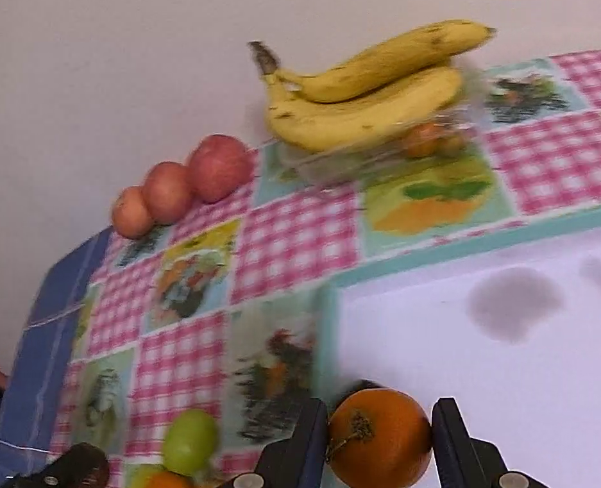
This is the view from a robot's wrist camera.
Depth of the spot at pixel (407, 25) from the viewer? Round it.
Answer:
0.38 metres.
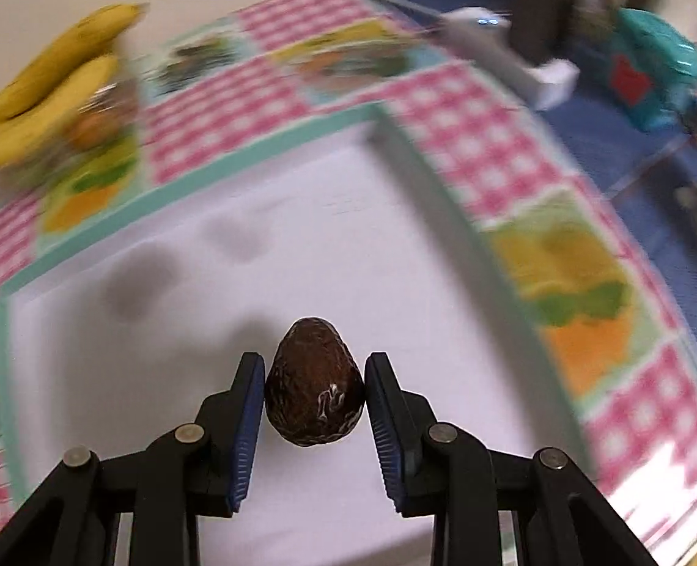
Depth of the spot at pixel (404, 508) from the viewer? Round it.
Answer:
0.07 metres.
